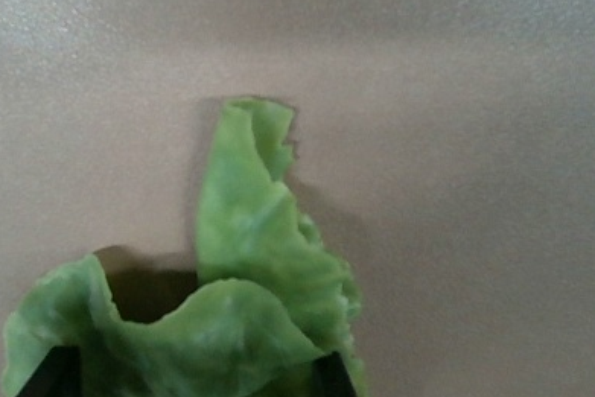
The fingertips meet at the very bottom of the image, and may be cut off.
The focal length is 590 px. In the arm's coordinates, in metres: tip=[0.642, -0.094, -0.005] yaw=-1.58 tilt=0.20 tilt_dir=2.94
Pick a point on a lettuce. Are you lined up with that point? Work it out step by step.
Lettuce: at (195, 364)
Going straight down, the gripper lands at: (194, 393)
Error right in the image ≈ 0.004 m
Error up in the image ≈ 0.026 m
Image right, in the arm's axes = (cos(yaw), sin(yaw)) = (cos(-1.58), sin(-1.58)) = (-0.009, -1.000)
Image up, in the arm's axes = (-sin(yaw), cos(yaw)) = (1.000, -0.009)
Move = error right × image right + error up × image up = 0.004 × (-0.009, -1.000) + 0.026 × (1.000, -0.009) = (0.026, -0.004) m
Goal = tip + move = (0.642, -0.094) + (0.026, -0.004) = (0.668, -0.098) m
Distance to move = √(0.026² + (-0.004)²) = 0.026 m
Lined up (within 0.02 m)? 0.026 ≥ 0.02, so no
